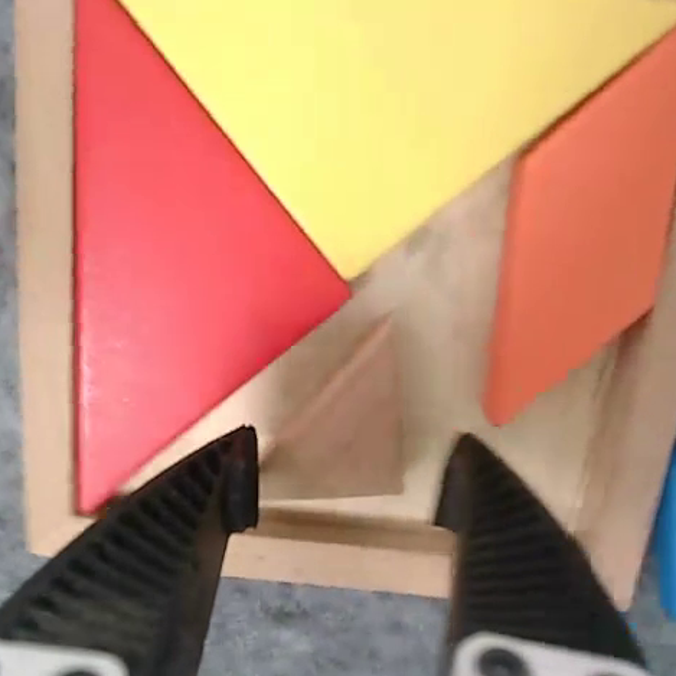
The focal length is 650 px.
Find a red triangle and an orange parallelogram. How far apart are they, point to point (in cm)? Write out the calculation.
Red triangle: at (176, 288), depth ~ 12.3 cm
Orange parallelogram: at (581, 244), depth ~ 11.3 cm
Difference in the image plane ~ 7.2 cm
Depth difference = 12.3 - 11.3 = 1.0 cm
Straight-line distance = sqrt(difference in the image plane**2 + depth difference**2) = sqrt(7.2**2 + 1.0**2) = 7.3 cm
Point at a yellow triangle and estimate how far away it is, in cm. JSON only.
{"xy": [405, 103], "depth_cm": 11.0}
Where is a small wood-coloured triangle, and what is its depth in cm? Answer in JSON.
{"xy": [343, 433], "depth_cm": 12.9}
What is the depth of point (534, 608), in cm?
8.2
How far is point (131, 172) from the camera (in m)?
0.12
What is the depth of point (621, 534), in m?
0.13
